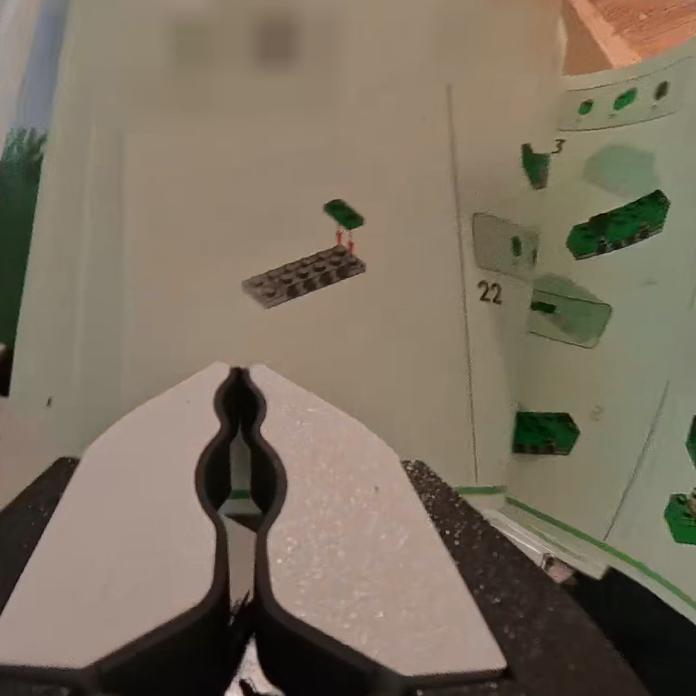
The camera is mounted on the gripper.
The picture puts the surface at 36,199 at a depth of 140 millimeters.
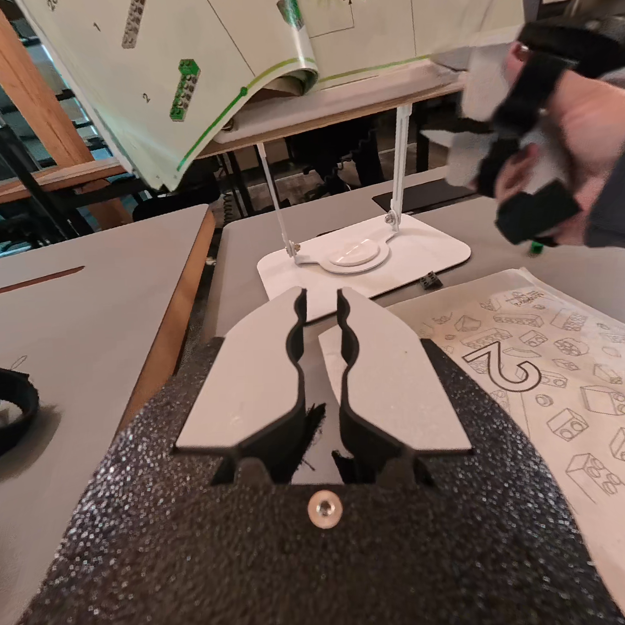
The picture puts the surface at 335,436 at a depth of 184 millimeters.
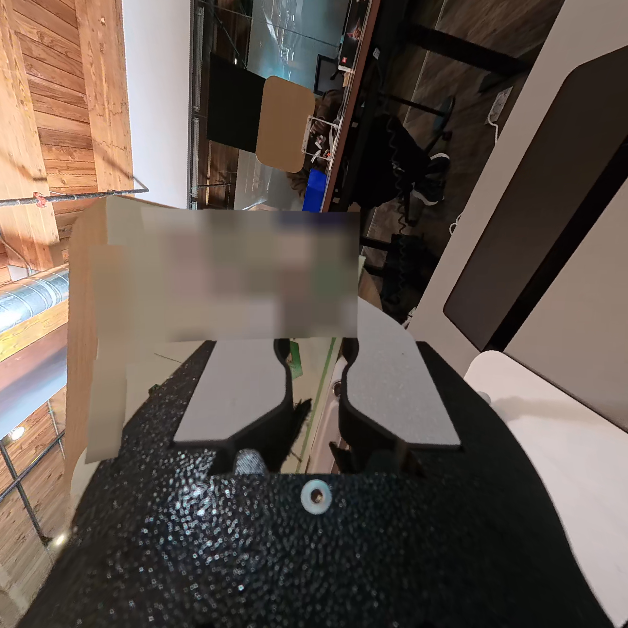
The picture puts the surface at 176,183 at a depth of 3288 millimeters.
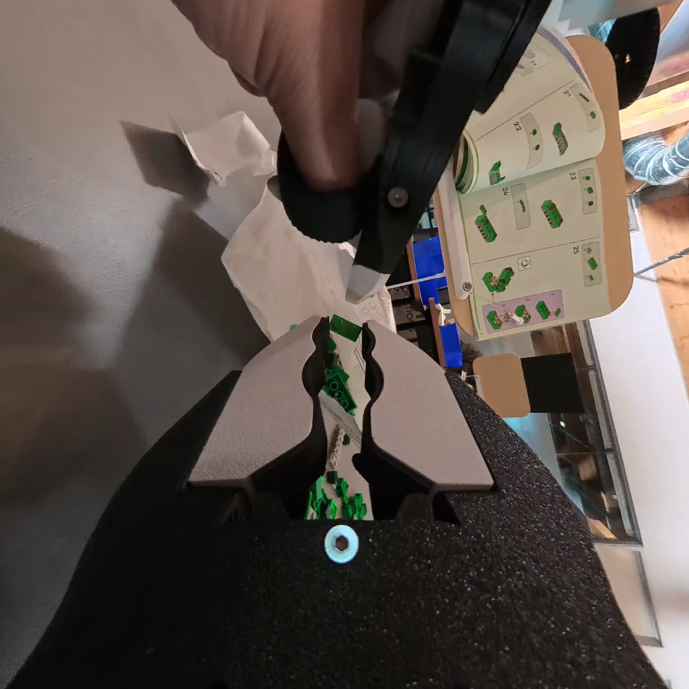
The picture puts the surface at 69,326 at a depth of 105 millimeters.
